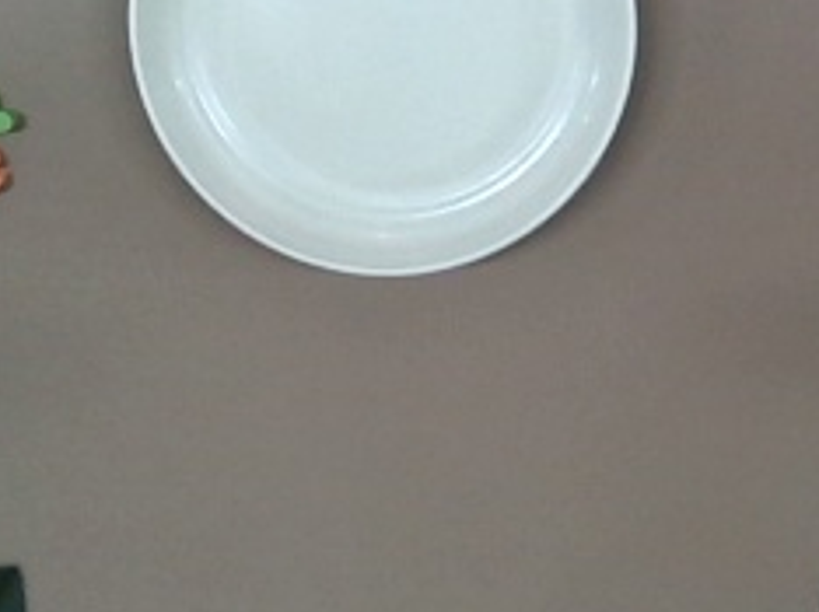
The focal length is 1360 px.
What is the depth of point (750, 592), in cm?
60.3
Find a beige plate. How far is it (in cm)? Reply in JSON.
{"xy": [379, 22], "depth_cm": 55.1}
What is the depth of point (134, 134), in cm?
56.9
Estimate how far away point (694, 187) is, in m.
0.57
